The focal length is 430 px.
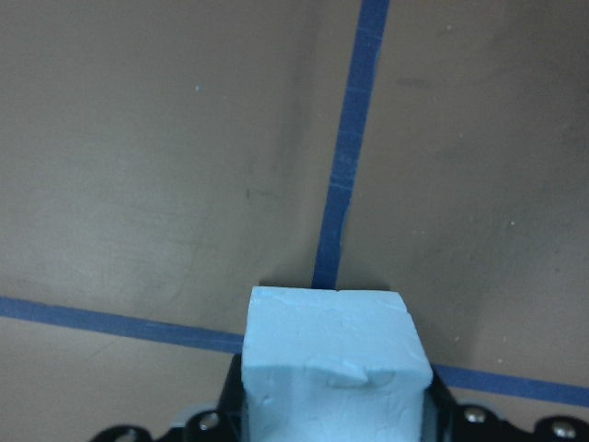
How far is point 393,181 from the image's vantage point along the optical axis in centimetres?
17.0

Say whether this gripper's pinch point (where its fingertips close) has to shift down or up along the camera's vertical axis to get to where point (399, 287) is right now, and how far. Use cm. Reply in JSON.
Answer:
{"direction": "up", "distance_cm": 3.0}

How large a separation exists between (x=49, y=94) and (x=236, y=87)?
0.073 m

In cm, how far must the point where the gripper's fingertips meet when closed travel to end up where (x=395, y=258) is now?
5.4

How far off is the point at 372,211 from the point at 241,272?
60 mm

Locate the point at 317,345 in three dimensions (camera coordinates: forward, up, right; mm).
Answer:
(135, -39, 6)

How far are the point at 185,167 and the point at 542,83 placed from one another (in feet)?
0.459

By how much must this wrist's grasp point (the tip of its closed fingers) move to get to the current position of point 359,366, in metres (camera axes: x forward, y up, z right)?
(-0.033, 0.015, 0.007)

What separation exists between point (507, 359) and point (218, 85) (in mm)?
168

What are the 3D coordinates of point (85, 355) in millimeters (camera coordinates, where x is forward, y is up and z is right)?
(193, -61, -95)

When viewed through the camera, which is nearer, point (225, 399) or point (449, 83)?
point (225, 399)

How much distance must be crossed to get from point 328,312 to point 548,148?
10.6 cm

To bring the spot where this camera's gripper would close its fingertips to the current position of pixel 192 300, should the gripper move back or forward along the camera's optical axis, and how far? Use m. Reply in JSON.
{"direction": "forward", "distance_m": 0.024}

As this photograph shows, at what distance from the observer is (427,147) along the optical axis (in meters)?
0.166

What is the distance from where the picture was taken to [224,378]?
194 millimetres

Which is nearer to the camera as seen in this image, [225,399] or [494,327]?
[225,399]

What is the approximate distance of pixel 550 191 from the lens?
169 mm

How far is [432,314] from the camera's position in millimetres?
183

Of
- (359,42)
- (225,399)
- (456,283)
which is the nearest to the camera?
(225,399)

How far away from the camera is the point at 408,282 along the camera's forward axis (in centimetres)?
18.0

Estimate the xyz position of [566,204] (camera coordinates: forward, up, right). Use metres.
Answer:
(0.170, 0.006, 0.108)

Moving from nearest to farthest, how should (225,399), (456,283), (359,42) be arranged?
(225,399)
(359,42)
(456,283)

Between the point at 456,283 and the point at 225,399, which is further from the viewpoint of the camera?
the point at 456,283

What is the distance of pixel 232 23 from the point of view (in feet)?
0.516

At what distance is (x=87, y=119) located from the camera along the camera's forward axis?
0.548ft

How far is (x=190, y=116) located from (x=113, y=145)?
3.3cm

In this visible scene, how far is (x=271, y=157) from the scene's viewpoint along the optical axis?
0.169m
